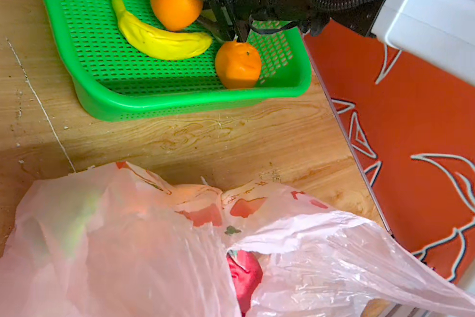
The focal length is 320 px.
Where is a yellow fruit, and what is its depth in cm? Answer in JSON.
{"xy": [165, 44], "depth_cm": 46.6}
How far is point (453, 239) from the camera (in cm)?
64.8
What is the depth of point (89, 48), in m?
0.432
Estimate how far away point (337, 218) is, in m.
0.266
